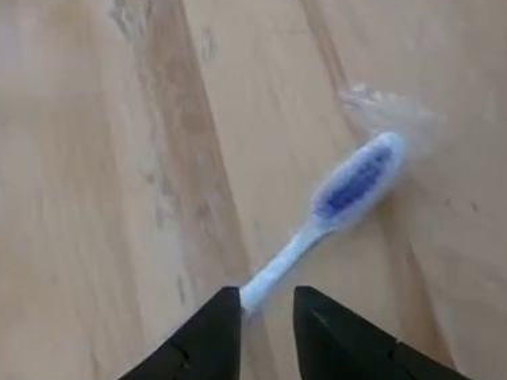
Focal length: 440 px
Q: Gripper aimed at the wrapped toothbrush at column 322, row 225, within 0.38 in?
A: Nope.
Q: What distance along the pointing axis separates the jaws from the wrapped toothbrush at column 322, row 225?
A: 1 in.
